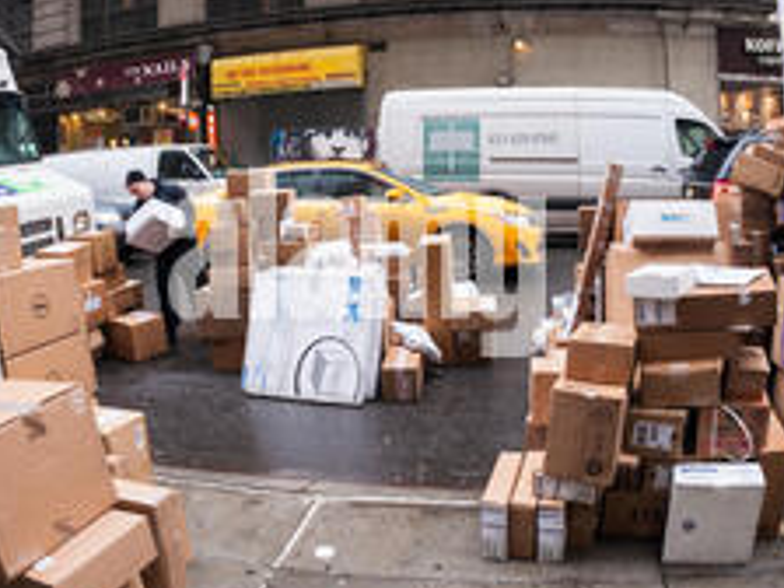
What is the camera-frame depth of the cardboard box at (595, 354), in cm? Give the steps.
Edges: (565, 353), (636, 353)
True size across the line of sight ≈ 32.6 cm
Size in pixels = 636 − 565 = 71 px
Focal length ≈ 670 px
Distance = focal length × true size / size in pixels = 670 × 32.6 / 71 = 307.6 cm
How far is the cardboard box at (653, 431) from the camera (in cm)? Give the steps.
Edges: (626, 434), (686, 434)
True size across the line of sight ≈ 28.2 cm
Size in pixels = 686 − 626 = 60 px
Distance = focal length × true size / size in pixels = 670 × 28.2 / 60 = 314.9 cm
